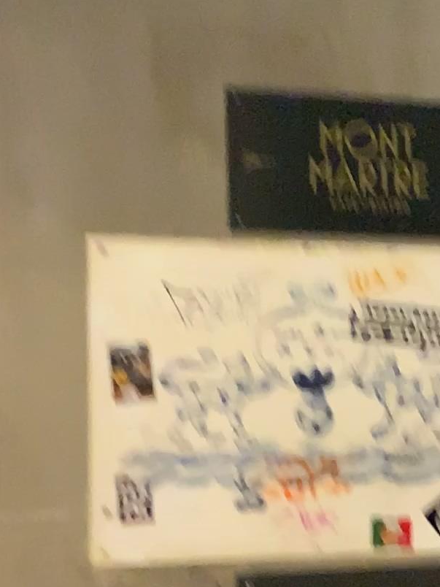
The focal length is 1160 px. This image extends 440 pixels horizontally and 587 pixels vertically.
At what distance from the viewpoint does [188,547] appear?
1987 mm

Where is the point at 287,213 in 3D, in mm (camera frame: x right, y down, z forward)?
(125, -147, 2143)

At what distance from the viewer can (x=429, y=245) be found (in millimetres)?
2187

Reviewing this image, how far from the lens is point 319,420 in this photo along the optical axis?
208cm

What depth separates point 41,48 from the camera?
212 centimetres

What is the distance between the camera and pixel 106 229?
2.08 m

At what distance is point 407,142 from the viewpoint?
7.28 ft

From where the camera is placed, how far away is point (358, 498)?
6.77ft

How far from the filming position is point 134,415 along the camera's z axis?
2018 mm

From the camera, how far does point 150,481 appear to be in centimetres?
200
